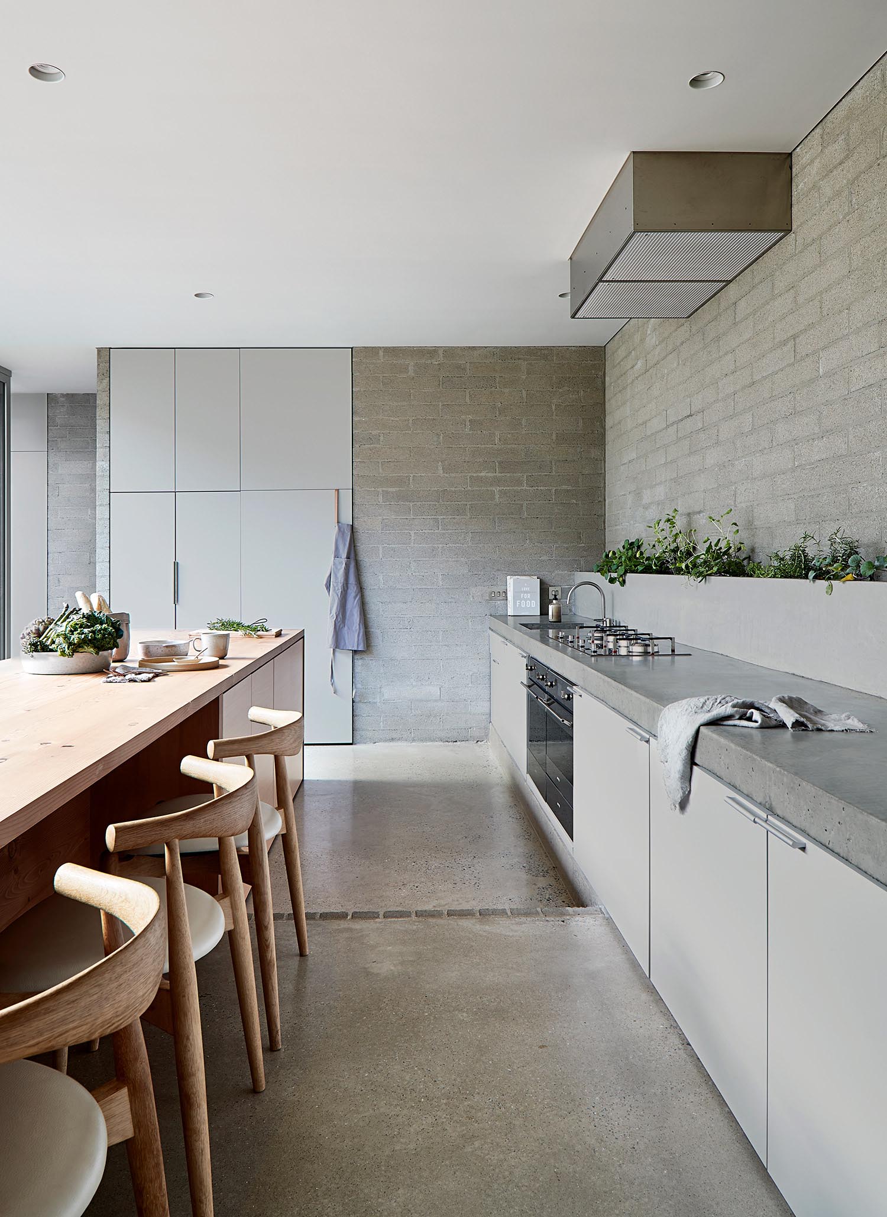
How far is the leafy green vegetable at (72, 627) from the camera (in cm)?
293.4
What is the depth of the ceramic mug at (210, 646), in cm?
329.7
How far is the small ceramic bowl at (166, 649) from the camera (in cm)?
326.0
